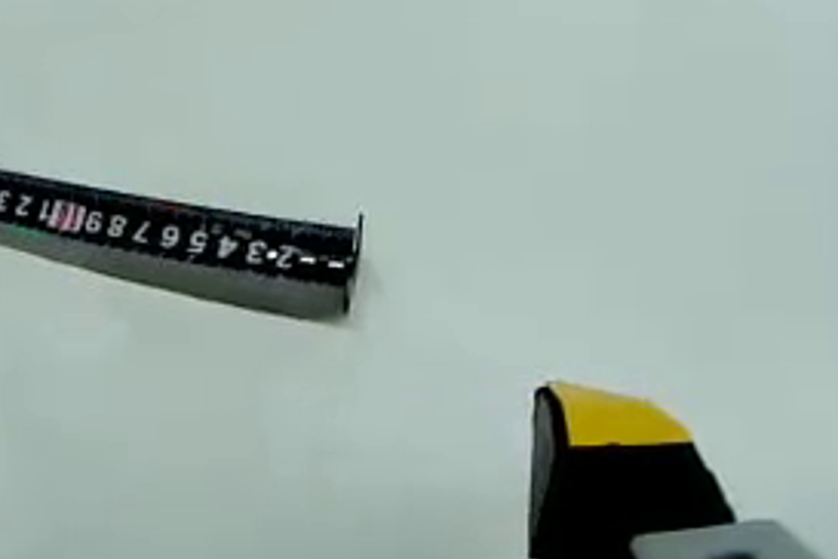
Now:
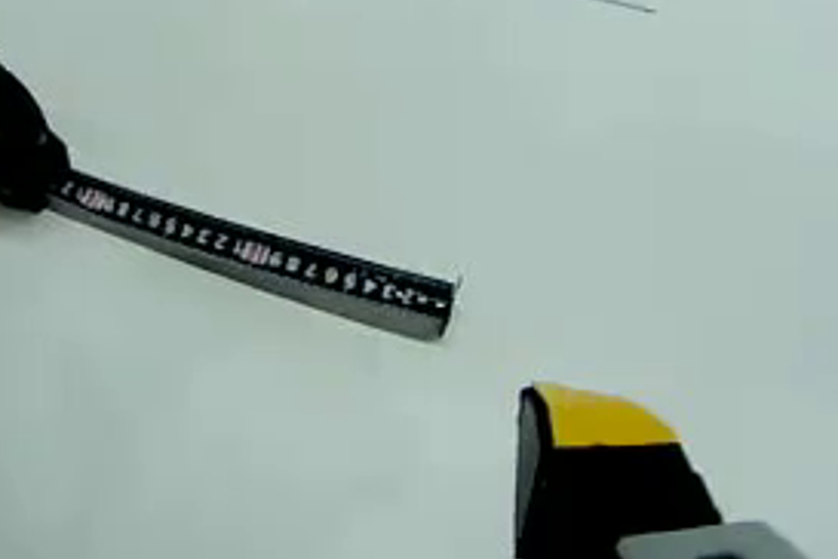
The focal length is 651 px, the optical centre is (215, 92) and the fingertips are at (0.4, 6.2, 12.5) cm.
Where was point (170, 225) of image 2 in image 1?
out of view
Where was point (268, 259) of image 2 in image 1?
[83, 223]
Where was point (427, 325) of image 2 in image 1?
[315, 295]
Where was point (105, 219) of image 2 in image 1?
out of view
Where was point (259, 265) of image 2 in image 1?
[71, 233]
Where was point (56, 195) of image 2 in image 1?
out of view
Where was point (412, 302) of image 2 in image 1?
[287, 263]
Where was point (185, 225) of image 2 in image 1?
out of view
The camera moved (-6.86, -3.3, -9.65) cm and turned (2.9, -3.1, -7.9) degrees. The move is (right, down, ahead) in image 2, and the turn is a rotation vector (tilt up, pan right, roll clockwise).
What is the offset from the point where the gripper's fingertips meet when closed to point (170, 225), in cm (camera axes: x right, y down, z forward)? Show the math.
Same point in image 1: out of view, so can't triangulate
Estimated depth ≈ 34.5 cm
Right of the camera ≈ -2.4 cm
Down from the camera ≈ 7.2 cm
Offset = (right, down, depth) - fingertips = (-2.4, 7.2, 34.5) - (0.4, 6.2, 12.5) = (-2.8, 1.0, 22.0) cm
Between the fingers? no
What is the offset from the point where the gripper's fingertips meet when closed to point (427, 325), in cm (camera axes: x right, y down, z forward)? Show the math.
Same point in image 1: (315, 295)
Lens distortion: too large to triangulate
Estimated depth ≈ 28.4 cm
Right of the camera ≈ 10.1 cm
Down from the camera ≈ 11.1 cm
Offset = (right, down, depth) - fingertips = (10.1, 11.1, 28.4) - (0.4, 6.2, 12.5) = (9.7, 4.9, 15.9) cm
Between the fingers? no
